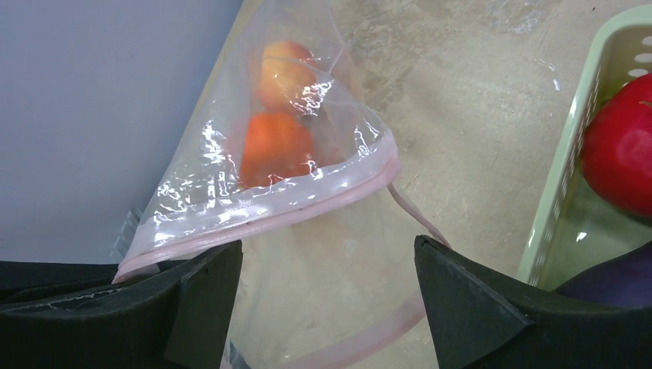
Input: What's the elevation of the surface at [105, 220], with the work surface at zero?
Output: Approximately 3.8 cm
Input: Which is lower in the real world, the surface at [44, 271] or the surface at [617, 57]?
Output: The surface at [617, 57]
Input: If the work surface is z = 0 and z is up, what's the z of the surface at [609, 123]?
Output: Approximately 6.3 cm
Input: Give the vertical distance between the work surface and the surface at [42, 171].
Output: Approximately 13.4 cm
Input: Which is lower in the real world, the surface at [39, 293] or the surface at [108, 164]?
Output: The surface at [108, 164]
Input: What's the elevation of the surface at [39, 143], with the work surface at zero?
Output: Approximately 14.7 cm
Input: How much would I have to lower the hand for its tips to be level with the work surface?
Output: Approximately 15.4 cm
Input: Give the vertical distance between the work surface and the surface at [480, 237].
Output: Approximately 0.0 cm
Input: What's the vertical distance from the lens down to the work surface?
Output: Approximately 28.0 cm
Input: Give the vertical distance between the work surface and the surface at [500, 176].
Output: Approximately 0.0 cm
